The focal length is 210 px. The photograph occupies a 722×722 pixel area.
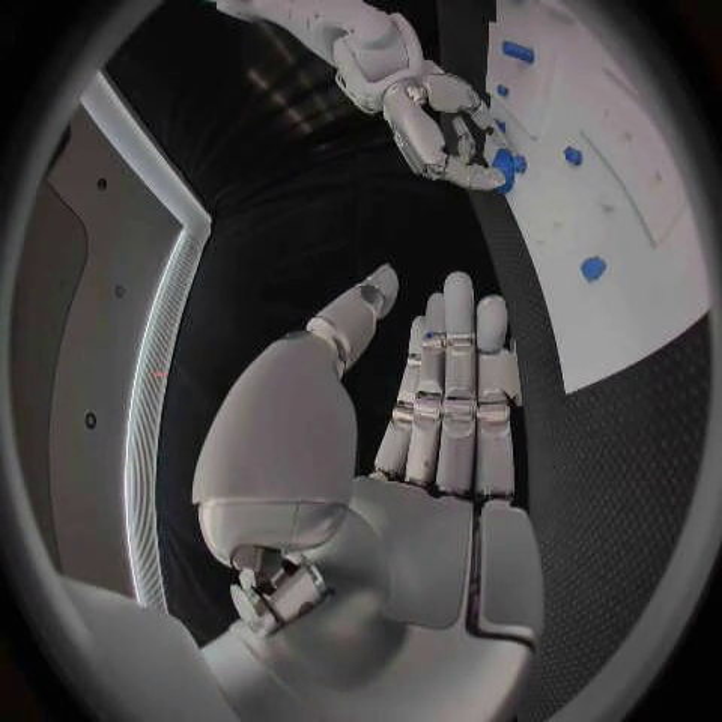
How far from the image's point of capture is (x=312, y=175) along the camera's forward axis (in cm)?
121.0

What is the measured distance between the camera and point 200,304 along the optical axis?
1.140 metres

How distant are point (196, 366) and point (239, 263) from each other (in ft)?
1.944

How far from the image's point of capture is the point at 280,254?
3.477 feet

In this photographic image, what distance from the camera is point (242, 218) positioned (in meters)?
1.340

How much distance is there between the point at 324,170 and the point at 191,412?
1.466 meters

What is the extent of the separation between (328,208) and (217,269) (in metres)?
0.895

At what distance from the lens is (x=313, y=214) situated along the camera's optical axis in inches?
42.44

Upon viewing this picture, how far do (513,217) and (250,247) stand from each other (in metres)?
1.439

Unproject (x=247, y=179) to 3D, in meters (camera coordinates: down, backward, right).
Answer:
(-1.190, -1.279, -0.957)

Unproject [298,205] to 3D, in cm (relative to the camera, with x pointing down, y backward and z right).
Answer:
(-80.9, -115.4, -42.6)

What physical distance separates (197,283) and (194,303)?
0.558ft

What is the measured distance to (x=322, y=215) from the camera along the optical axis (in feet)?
3.434

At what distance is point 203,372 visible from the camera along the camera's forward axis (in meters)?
0.937

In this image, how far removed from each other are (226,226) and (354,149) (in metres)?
1.166

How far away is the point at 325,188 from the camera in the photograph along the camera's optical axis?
111.7 centimetres

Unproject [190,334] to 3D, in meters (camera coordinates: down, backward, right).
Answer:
(-0.140, -1.065, -1.142)

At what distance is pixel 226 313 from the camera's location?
3.414 feet
